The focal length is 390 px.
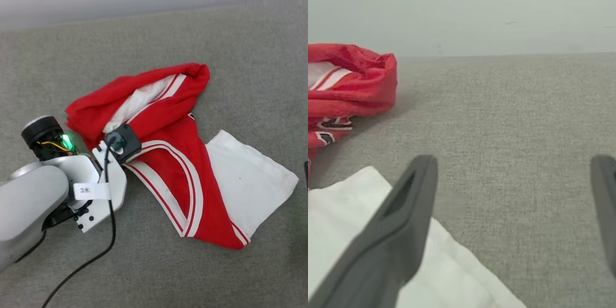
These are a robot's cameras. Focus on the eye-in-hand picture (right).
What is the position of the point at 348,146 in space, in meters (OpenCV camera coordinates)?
(-0.078, -0.006, 0.282)

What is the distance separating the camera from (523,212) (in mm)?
213

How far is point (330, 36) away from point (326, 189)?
435 millimetres

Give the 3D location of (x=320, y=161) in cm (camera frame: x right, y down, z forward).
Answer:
(-9.2, 0.4, 27.0)

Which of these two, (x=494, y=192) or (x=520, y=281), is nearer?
(x=520, y=281)

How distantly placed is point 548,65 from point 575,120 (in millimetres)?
110

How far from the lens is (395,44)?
1.958 feet

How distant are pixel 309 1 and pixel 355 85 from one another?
0.372 meters

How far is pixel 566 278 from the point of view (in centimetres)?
18.0

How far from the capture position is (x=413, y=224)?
86 millimetres

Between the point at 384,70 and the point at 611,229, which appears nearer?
the point at 611,229

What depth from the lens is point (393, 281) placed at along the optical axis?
0.080 metres

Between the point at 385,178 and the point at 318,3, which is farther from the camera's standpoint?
the point at 318,3

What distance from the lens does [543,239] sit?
19.8 centimetres

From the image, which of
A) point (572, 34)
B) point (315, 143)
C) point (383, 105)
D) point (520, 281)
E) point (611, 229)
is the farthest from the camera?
point (572, 34)

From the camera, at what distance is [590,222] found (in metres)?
0.202

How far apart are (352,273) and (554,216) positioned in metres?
0.152

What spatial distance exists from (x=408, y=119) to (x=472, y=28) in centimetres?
30.8

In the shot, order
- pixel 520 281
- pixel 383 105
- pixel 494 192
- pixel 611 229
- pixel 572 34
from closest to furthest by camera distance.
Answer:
pixel 611 229
pixel 520 281
pixel 494 192
pixel 383 105
pixel 572 34

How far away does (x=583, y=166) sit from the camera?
237mm

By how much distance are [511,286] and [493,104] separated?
6.40 inches

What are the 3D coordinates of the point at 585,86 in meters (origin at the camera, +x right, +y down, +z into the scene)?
(0.106, -0.058, 0.321)

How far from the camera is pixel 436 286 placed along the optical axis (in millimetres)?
182
